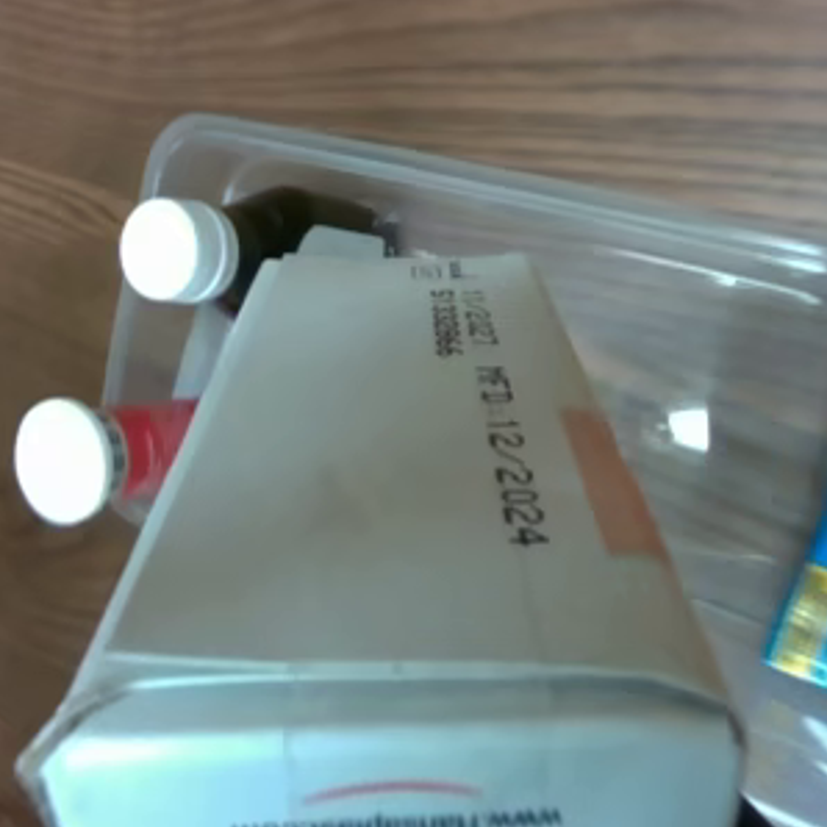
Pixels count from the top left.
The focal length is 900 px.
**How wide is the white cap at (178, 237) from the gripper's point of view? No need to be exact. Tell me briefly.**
It measures about 35 millimetres.

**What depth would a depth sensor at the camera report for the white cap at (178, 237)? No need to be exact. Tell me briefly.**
Roughly 260 millimetres from the viewpoint.

